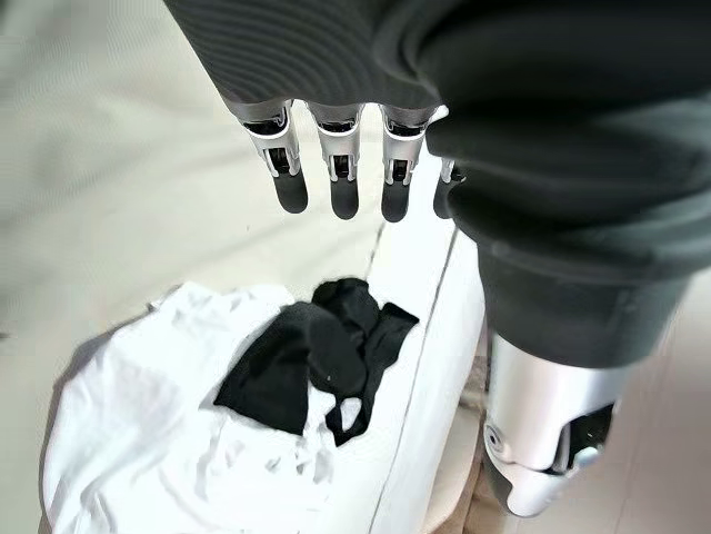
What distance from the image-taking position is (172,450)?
332 millimetres

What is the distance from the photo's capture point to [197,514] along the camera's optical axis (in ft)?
1.136

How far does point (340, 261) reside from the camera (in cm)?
51.2

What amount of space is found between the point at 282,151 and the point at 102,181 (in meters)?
0.242

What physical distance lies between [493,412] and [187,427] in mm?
333

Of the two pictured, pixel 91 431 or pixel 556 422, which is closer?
pixel 556 422

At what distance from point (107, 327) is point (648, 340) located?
0.366m

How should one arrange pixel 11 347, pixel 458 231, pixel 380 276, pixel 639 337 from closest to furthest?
1. pixel 639 337
2. pixel 11 347
3. pixel 380 276
4. pixel 458 231

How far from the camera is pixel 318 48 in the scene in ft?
0.220

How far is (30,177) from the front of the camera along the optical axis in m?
0.281

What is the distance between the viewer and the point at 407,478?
1129 millimetres

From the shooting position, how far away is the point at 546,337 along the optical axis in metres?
0.063

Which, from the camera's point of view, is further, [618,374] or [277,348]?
[277,348]

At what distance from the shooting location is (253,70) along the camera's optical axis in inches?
3.10

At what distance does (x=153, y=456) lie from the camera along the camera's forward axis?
32.9cm

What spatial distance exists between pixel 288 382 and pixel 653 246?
0.335 metres

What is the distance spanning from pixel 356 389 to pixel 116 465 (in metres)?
0.279

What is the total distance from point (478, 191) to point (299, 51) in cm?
4.6

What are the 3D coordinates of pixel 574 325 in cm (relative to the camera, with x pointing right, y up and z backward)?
(3.4, -0.5, -5.9)

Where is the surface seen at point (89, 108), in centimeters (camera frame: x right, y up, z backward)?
(-22.7, 15.1, -28.1)

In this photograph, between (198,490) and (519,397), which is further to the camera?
(198,490)

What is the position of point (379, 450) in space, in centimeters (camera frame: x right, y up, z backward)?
(2.3, -38.0, -86.5)

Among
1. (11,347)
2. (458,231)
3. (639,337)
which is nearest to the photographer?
(639,337)
